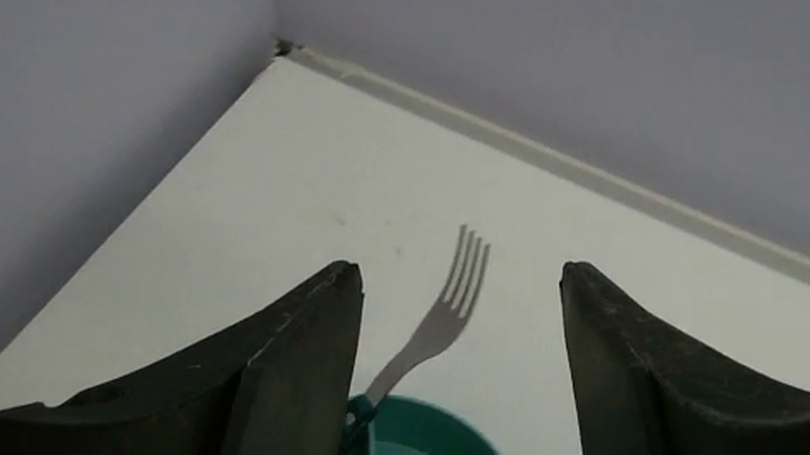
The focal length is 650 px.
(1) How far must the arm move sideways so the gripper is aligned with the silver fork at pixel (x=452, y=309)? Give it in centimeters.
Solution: Looks like 1.7 cm to the left.
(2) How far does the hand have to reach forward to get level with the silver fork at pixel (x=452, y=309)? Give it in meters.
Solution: The silver fork at pixel (x=452, y=309): 0.153 m.
